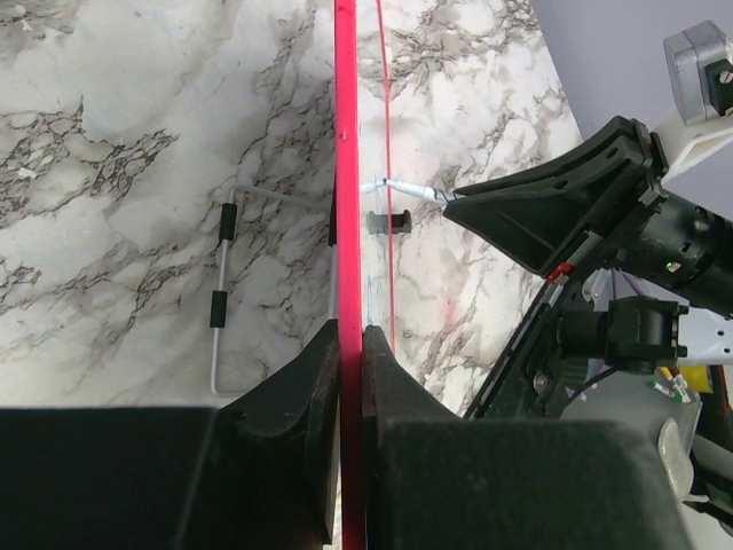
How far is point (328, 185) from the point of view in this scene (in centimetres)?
38.7

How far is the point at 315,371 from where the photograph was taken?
3.89 inches

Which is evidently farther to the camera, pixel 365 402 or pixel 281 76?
pixel 281 76

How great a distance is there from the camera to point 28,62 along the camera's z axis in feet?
0.841

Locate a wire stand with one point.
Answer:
(222, 275)

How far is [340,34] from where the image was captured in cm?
12.4

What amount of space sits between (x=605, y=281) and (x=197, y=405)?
0.647m

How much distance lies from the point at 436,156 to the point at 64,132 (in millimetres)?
335

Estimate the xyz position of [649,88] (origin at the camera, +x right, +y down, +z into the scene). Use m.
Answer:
(0.399, -0.273, 0.631)

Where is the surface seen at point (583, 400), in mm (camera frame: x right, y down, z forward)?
(310, 174, 645)

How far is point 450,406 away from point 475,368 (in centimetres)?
5.6

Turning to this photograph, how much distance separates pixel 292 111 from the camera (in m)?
0.367

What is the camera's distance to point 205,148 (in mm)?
320

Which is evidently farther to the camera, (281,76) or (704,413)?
(704,413)

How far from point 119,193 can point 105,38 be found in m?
0.099

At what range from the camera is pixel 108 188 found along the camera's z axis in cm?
27.9

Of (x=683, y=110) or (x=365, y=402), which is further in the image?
(x=683, y=110)

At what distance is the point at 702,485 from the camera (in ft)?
3.458
